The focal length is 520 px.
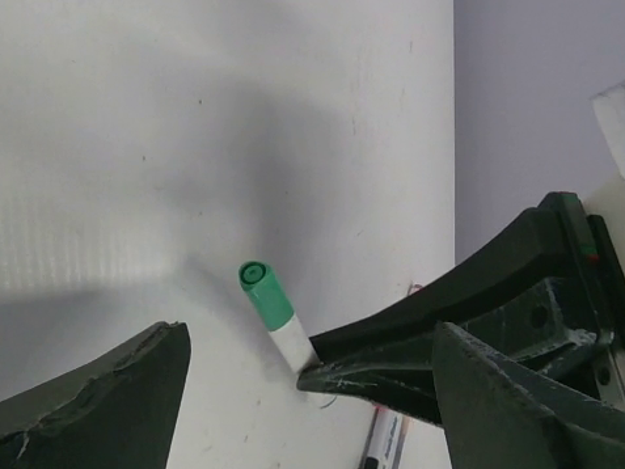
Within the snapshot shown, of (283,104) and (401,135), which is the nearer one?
(283,104)

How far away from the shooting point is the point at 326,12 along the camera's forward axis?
0.30 m

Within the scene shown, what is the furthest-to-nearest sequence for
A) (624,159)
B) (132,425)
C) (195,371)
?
(195,371), (624,159), (132,425)

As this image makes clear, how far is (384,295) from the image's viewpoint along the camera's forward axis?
0.38m

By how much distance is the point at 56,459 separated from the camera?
72mm

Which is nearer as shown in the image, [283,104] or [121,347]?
[121,347]

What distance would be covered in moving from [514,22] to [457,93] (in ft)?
0.31

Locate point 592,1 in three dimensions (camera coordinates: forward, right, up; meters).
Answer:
(0.560, 0.297, 0.246)

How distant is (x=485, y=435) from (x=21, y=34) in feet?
0.48

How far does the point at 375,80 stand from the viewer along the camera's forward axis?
1.200 feet

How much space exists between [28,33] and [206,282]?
0.10 meters

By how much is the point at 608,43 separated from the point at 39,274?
60.6 centimetres

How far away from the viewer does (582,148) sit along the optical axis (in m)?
0.57

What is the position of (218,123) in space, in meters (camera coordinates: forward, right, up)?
(0.207, -0.038, 0.044)

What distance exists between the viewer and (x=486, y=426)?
98mm

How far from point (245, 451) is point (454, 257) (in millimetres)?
413

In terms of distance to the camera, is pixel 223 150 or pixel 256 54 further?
pixel 256 54

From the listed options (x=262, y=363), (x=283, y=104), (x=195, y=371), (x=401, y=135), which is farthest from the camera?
(x=401, y=135)

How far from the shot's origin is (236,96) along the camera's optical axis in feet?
0.72

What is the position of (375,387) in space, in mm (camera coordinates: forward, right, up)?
(227, 28, -69)

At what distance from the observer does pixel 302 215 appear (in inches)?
10.54

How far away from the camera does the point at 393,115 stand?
1.313ft
